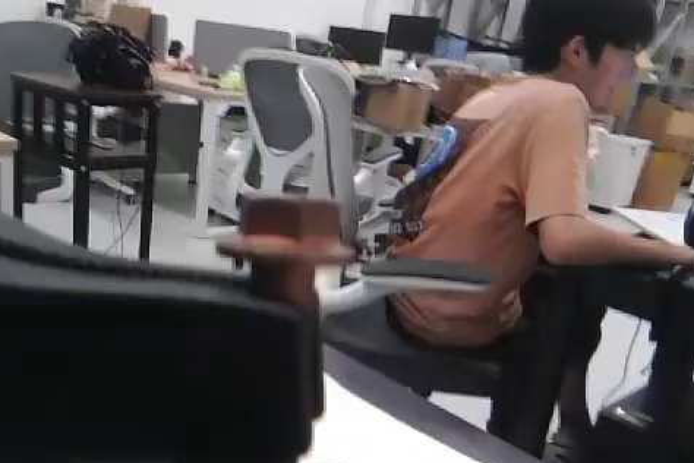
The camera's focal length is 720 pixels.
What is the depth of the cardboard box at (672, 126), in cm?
486.9
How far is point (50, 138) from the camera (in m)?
2.064
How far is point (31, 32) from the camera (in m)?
2.107
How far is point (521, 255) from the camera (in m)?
1.389
